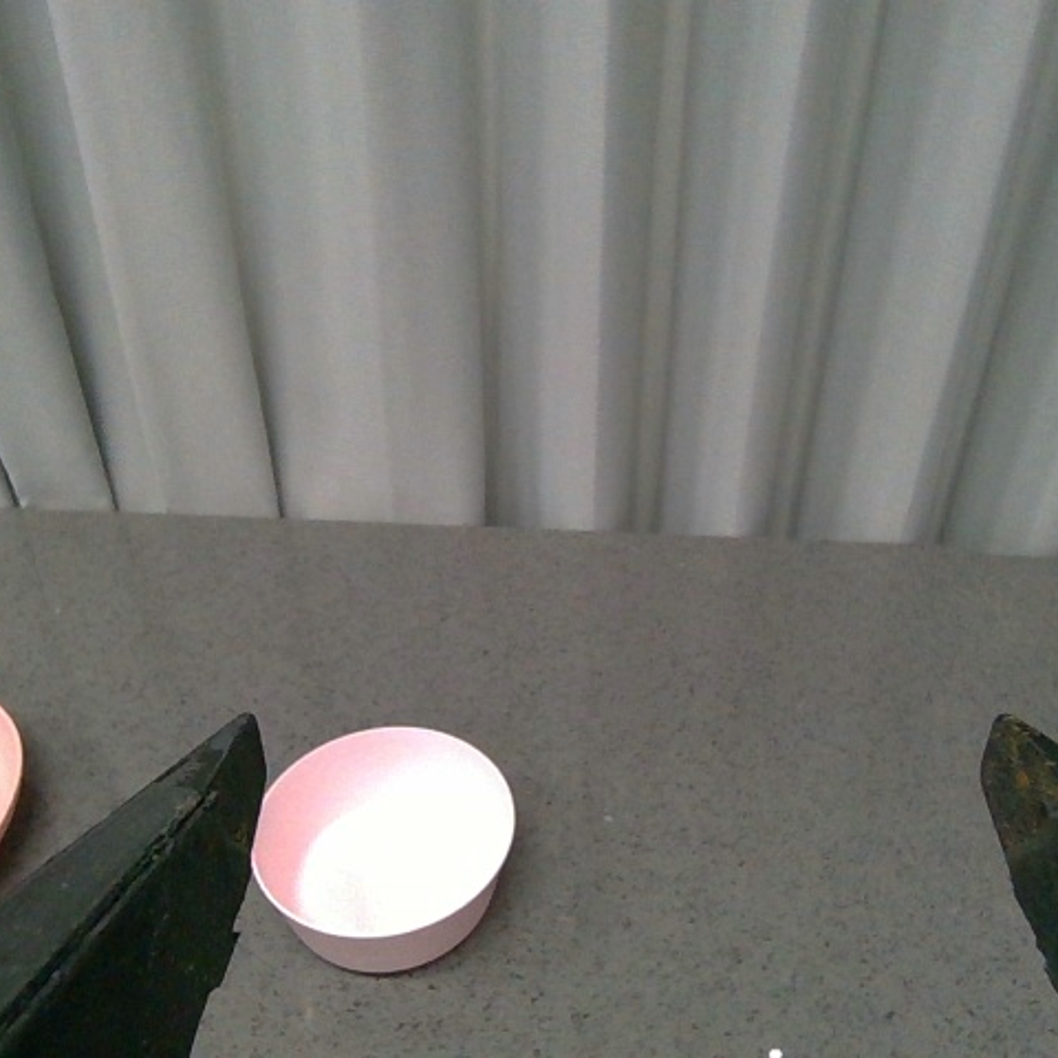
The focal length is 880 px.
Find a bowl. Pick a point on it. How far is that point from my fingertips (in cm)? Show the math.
Where the fingertips would meet: pixel (603, 736), depth ≈ 10.0 cm
Bowl: pixel (384, 836), depth ≈ 45.2 cm
Ahead = object depth − fingertip depth = 45.2 − 10.0 = 35.2 cm
Right of the fingertips ≈ -8.5 cm
Down from the fingertips ≈ 13.1 cm
Total distance = √(ahead² + right² + down²) = √(35.2² + (-8.5)² + 13.1²) = 38.5 cm
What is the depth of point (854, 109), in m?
0.596
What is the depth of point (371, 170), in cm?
58.7
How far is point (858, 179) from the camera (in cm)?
62.4
